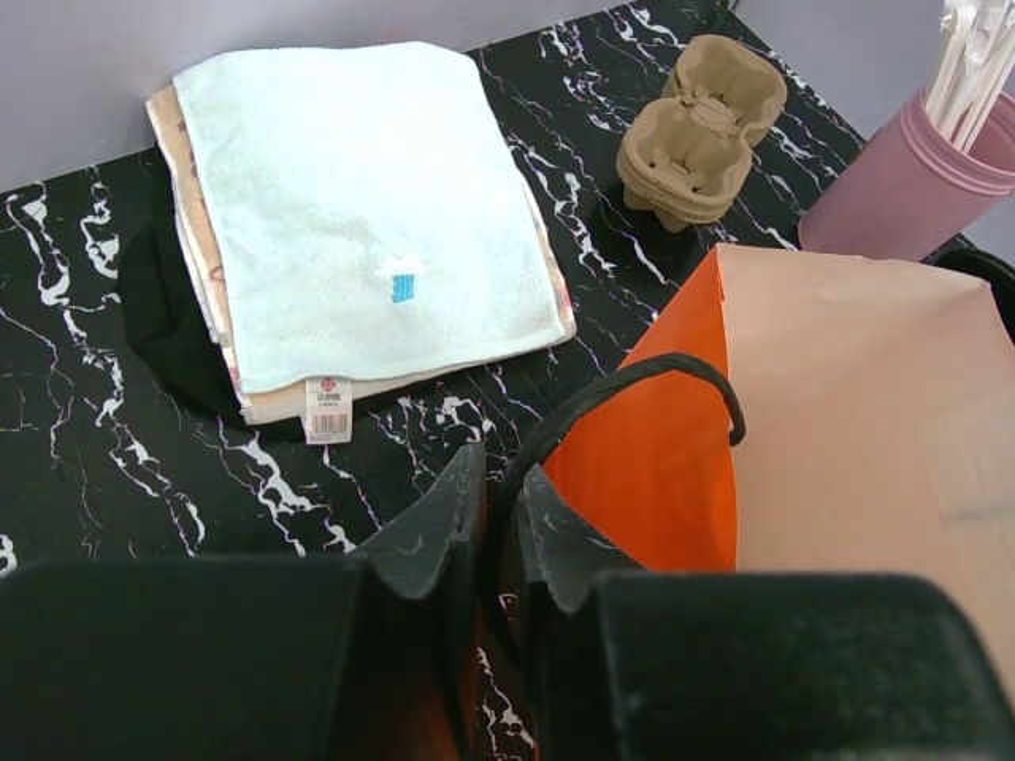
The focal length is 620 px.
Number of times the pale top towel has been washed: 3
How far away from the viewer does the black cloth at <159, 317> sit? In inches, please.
16.1 inches
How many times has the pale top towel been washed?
The pale top towel has been washed 3 times.
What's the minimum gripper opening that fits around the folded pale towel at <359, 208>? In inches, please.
10.1 inches
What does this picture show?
It shows a gripper at an orange bag's dark handle, above a surface with stacked cloths, a brown carton and a pink container of white sticks.
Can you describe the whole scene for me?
A small stack of cloths with a pale one on top lies on a dark surface, near a brown molded carton and a pink container holding white sticks. An orange bag with a dark cord handle is at the right, and the dark jaws of a gripper fill the bottom of the view. Pale walls rise behind the surface.
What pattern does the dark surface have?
It has white, marble-like veins running across black.
